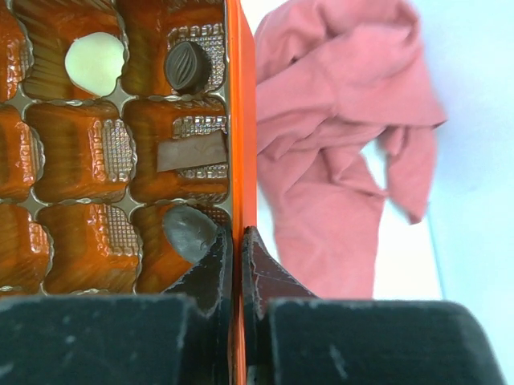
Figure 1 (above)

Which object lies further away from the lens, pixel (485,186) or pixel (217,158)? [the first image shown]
pixel (485,186)
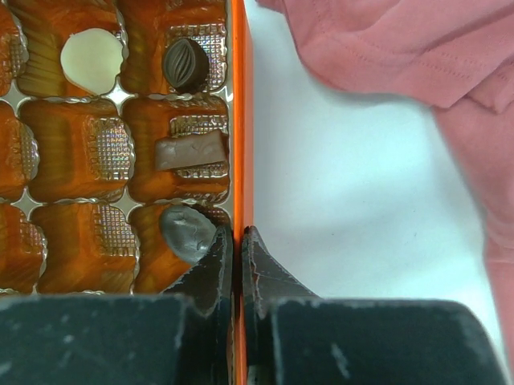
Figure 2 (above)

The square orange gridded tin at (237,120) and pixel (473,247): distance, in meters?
approximately 0.158m
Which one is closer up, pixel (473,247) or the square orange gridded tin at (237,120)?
the square orange gridded tin at (237,120)
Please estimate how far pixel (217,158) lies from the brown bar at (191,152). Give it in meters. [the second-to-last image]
approximately 0.014m
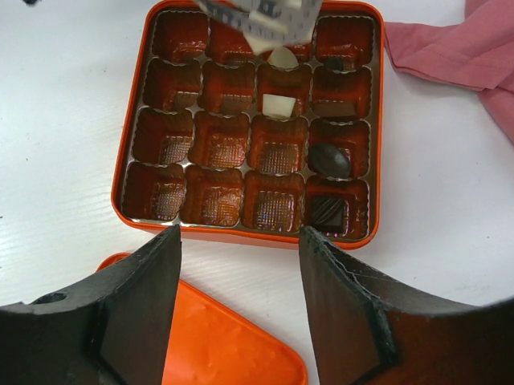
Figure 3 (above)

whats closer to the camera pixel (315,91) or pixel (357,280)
pixel (357,280)
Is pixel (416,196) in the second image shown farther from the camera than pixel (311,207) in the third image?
no
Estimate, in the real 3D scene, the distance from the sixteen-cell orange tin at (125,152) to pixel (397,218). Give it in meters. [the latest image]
approximately 0.216m
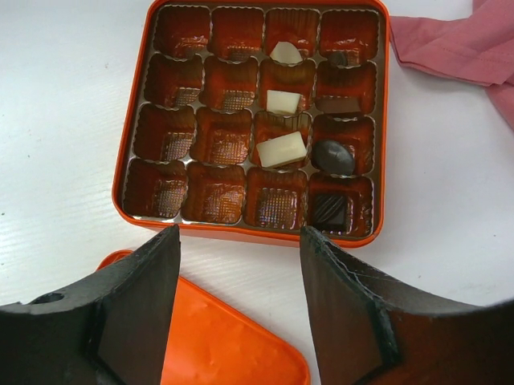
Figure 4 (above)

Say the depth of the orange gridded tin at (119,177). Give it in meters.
approximately 0.241m
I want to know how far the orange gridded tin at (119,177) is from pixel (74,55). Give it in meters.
approximately 0.173m
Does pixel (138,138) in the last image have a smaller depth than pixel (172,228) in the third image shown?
no
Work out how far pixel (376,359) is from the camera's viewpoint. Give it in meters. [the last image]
approximately 0.066m
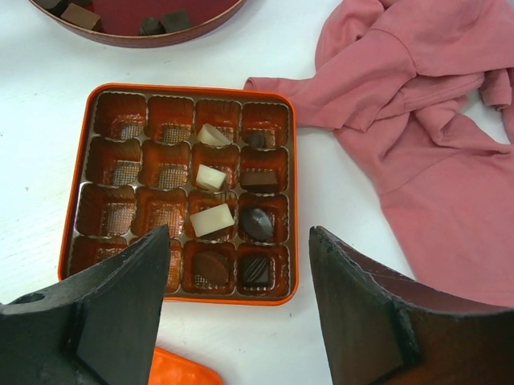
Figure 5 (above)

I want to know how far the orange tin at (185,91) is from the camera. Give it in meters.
approximately 0.297m
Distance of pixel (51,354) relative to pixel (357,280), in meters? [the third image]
approximately 0.067m
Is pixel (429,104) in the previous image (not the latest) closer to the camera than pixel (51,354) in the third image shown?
no
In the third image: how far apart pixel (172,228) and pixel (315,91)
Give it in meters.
approximately 0.191m
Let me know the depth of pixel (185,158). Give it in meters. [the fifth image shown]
approximately 0.320m
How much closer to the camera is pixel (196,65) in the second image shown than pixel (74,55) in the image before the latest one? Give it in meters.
0.168m
